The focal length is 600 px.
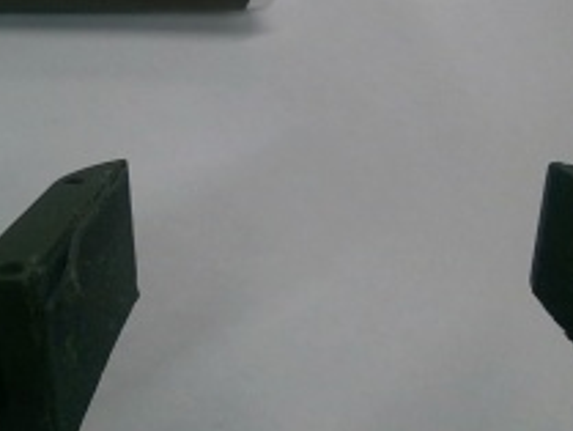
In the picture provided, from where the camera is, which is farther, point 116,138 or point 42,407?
point 116,138

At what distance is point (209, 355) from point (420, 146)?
0.107 m

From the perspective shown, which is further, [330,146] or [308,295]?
[330,146]

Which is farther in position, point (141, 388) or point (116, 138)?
point (116, 138)

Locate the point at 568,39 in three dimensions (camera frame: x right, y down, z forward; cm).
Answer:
(13.2, -8.2, 27.7)

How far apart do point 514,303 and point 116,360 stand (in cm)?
12.7

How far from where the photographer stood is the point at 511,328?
192 mm

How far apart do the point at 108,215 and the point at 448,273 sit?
13.2 cm

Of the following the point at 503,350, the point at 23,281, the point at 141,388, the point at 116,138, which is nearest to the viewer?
the point at 23,281

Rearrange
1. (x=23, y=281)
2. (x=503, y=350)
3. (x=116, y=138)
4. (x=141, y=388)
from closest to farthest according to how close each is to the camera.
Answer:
(x=23, y=281) → (x=141, y=388) → (x=116, y=138) → (x=503, y=350)

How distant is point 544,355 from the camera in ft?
0.632

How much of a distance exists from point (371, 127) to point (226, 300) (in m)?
0.084

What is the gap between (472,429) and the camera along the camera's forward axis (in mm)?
172

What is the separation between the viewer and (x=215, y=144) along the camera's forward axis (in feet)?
0.588

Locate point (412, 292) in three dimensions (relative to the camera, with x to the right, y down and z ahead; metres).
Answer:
(0.038, 0.023, 0.184)

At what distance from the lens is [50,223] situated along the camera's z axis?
0.077 m

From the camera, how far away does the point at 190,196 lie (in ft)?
0.553

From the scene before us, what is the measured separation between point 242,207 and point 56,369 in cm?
10.6

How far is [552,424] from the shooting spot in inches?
7.20

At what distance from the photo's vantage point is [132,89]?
17.6cm

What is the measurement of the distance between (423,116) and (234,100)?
0.240 feet

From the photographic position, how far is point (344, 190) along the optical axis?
19.0 centimetres

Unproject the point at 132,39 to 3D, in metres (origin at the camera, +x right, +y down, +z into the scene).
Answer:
(-0.048, -0.055, 0.184)
